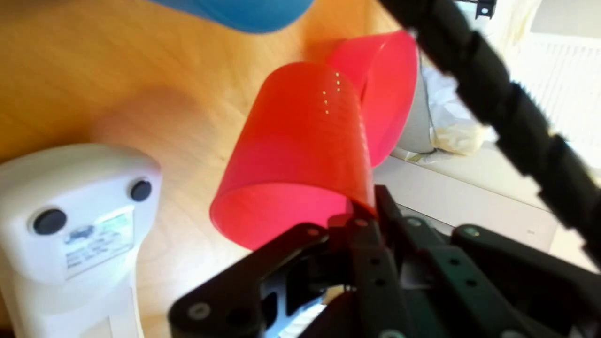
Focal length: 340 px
When the spot at 85,268 and the spot at 581,88 are compared by distance to the camera, the closer is the spot at 85,268.
The spot at 406,42 sits 29.2 cm from the camera.
A straight line from the spot at 46,181 to the spot at 15,285 would be 4.5 cm long.
The estimated depth of the spot at 466,208 from the camera is 242.4 cm.
